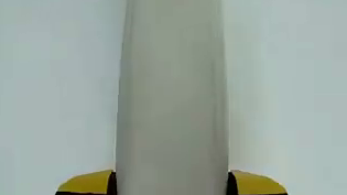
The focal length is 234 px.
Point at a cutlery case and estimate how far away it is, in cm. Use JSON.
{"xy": [172, 110], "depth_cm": 10.9}
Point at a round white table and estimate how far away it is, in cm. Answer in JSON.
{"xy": [332, 33], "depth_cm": 14.3}
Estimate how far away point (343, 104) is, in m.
0.130
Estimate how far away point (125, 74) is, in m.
0.117
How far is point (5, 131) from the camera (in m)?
0.158
